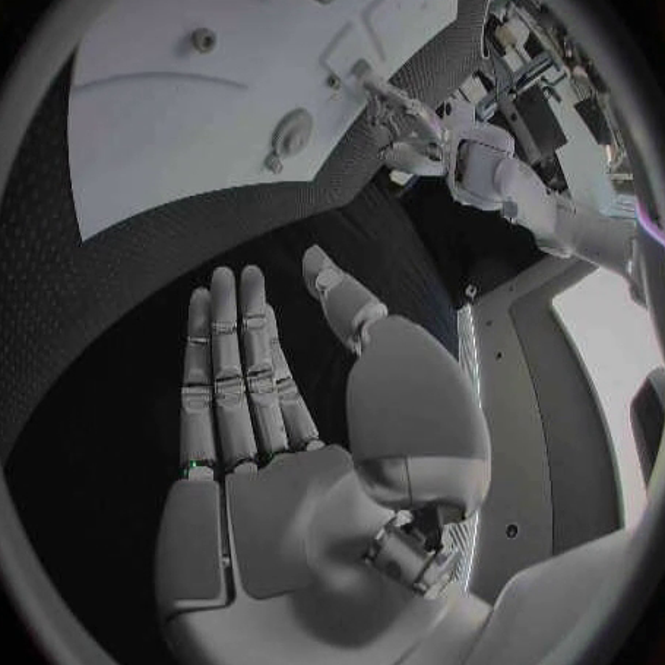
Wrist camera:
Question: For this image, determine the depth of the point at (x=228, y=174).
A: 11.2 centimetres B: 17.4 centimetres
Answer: B

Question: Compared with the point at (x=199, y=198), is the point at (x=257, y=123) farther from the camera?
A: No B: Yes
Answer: A

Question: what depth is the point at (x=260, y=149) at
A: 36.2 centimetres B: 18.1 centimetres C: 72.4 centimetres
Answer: B

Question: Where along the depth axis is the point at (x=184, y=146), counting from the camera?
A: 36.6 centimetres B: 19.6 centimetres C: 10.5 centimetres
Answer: C

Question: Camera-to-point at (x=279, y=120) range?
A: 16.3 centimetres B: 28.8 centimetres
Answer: A

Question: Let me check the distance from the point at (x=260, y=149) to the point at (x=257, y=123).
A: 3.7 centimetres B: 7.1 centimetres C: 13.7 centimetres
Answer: A

